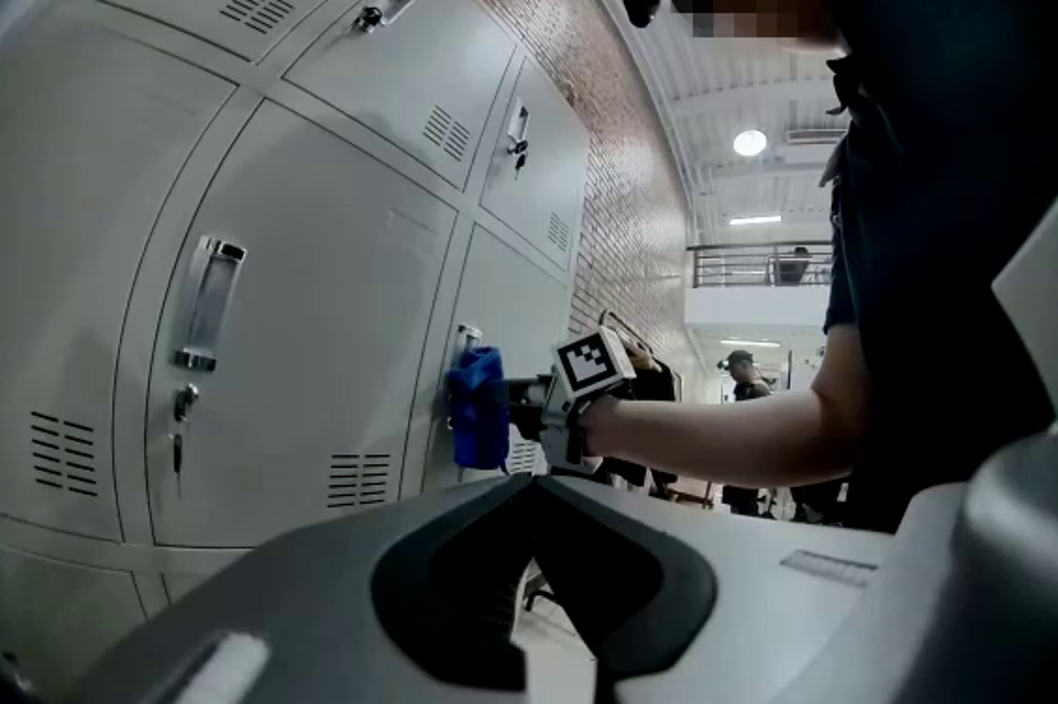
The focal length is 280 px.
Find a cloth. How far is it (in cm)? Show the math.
Pixel: (478, 410)
Opposite edges: (448, 410), (508, 410)
Size in the image = 508 - 448 = 60 px
Actual size ≈ 7.7 cm
Depth = focal length · actual size / size in the image = 280 · 7.7 / 60 = 35.9 cm
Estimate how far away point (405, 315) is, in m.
0.301
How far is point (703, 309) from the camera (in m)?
4.788
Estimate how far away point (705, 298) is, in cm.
480.5
